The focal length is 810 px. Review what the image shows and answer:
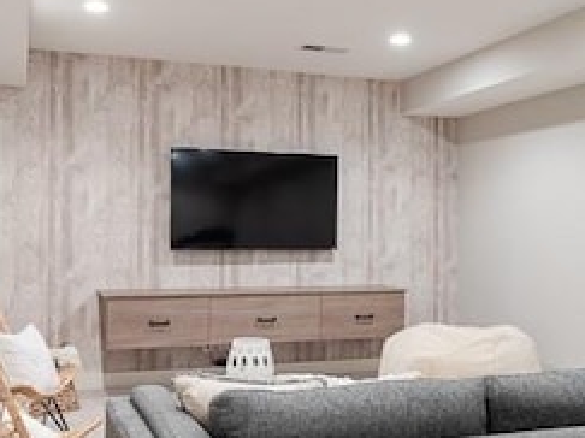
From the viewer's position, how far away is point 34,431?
331cm

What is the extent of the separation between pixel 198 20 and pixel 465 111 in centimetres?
271

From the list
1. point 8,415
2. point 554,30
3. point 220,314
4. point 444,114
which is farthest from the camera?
point 444,114

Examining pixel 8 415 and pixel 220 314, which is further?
pixel 220 314

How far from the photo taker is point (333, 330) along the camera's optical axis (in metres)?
6.23

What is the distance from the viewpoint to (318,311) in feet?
20.3

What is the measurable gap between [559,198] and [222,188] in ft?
8.48

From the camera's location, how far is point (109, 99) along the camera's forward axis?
625cm

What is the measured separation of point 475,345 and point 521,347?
28 cm

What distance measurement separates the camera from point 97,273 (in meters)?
6.20

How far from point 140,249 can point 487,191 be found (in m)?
2.88

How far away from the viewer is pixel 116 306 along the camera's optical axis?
569 cm

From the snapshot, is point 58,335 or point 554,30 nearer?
point 554,30

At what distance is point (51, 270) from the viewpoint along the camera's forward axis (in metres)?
6.10

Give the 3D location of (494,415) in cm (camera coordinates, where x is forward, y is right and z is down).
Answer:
(225, 58, 55)

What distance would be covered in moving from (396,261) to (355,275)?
0.41m

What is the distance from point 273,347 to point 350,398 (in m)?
4.46

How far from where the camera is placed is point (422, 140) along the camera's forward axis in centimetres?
711

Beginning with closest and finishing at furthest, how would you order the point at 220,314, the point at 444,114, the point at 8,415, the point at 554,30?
1. the point at 8,415
2. the point at 554,30
3. the point at 220,314
4. the point at 444,114

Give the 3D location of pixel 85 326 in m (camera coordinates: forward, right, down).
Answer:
(6.16, -1.53, 0.80)

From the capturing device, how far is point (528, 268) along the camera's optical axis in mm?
6177

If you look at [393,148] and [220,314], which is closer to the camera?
[220,314]

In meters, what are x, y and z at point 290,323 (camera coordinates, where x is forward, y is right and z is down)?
(6.11, -0.01, 0.79)
